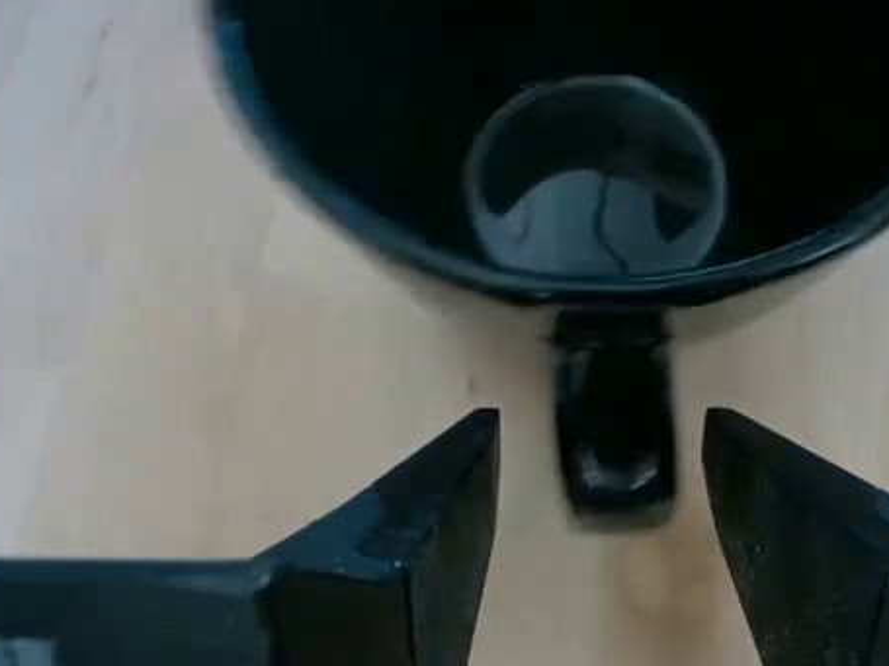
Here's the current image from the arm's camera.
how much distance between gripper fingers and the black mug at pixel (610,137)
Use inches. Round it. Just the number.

3

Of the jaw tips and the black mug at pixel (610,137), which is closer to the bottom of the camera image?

the jaw tips

